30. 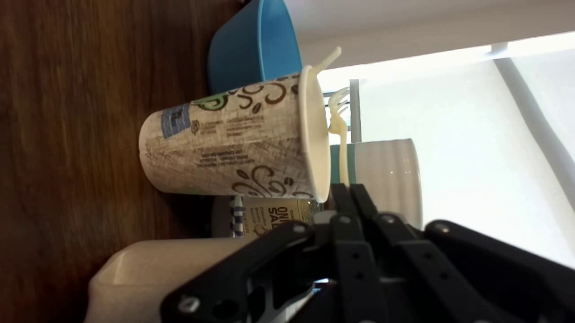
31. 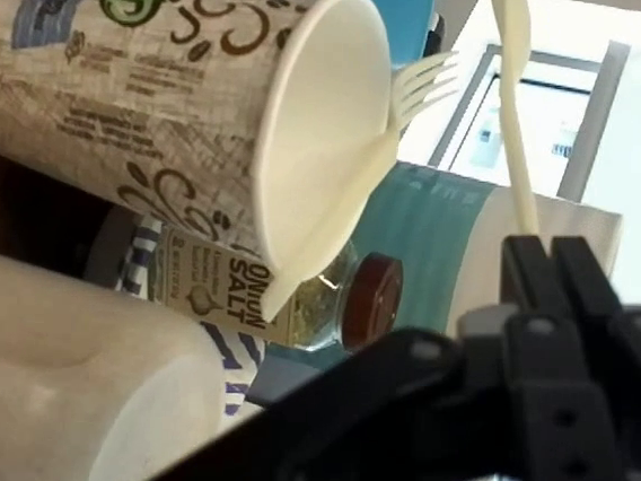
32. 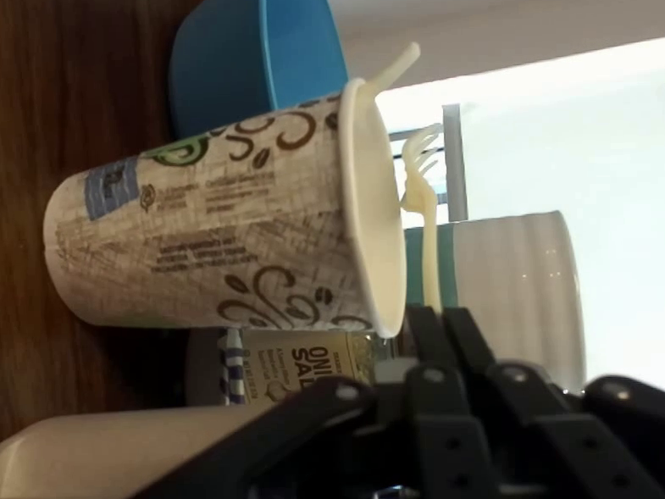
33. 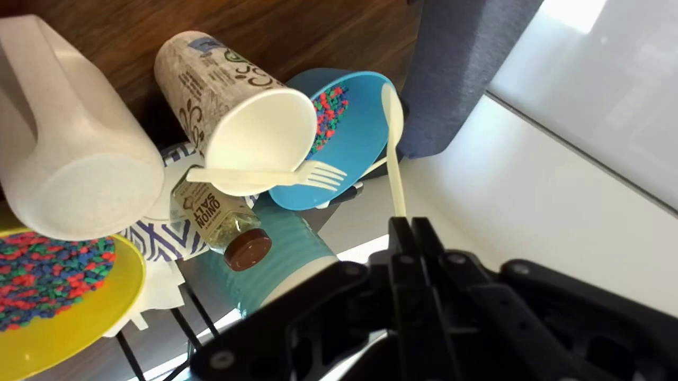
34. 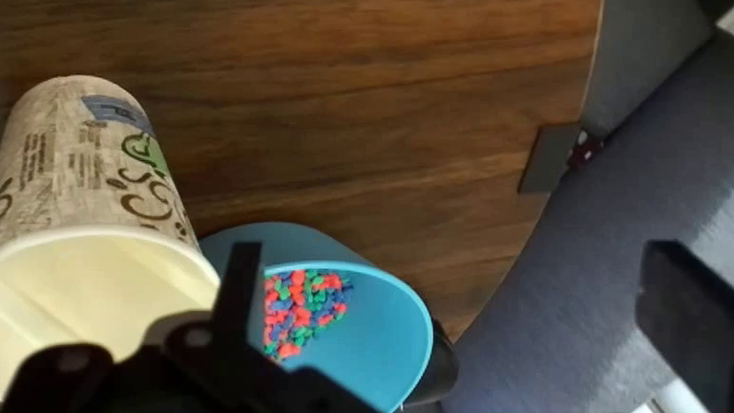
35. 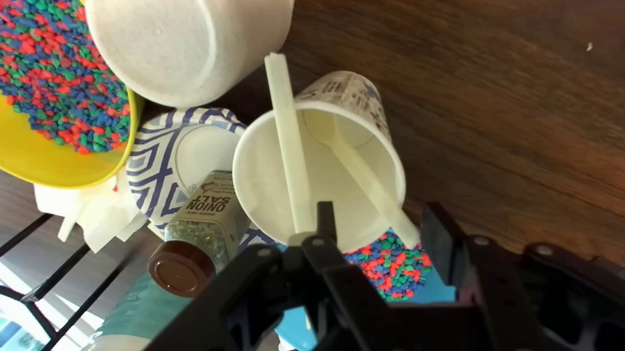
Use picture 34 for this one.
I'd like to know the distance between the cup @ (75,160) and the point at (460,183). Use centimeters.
24.1 cm
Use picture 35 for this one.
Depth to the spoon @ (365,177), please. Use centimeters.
19.1 cm
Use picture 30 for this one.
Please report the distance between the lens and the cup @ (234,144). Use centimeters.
19.2 cm
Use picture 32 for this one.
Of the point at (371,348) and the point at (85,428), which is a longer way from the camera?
the point at (371,348)
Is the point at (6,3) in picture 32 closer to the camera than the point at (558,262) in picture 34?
yes
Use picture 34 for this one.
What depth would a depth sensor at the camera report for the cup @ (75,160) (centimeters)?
23.5 cm
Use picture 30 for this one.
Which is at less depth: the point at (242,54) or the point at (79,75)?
the point at (79,75)
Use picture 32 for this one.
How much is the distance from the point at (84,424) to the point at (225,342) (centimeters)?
7.7 cm
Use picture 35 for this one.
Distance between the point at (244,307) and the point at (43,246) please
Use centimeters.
49.3 cm
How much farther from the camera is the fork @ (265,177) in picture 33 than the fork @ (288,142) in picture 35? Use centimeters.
13.2 cm
